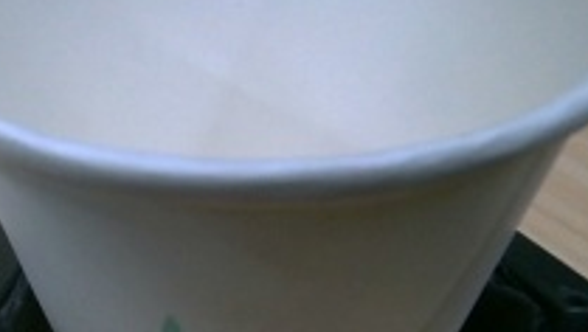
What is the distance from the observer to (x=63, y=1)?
0.232 feet

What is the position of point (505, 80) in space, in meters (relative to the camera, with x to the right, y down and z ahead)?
(0.022, -0.009, 0.071)

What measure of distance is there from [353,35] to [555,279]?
39mm

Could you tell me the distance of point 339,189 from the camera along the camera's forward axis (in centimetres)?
3.8

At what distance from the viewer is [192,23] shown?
0.269ft

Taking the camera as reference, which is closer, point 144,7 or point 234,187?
point 234,187

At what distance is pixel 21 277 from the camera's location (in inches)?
2.86

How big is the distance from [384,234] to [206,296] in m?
0.014

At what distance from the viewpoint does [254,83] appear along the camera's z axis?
0.087 meters

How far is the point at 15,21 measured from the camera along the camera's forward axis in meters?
0.065

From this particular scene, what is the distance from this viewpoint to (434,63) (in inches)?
3.12

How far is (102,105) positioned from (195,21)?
0.017 meters

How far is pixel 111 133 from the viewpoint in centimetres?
7.9

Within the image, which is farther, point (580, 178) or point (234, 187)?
point (580, 178)

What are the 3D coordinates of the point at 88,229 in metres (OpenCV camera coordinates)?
(-0.015, 0.005, 0.044)

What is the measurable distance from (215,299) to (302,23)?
4.8cm

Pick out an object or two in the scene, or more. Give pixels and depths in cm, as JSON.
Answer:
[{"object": "white paper cup", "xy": [271, 209], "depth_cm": 3.9}]

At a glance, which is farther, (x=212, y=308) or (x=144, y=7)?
(x=144, y=7)
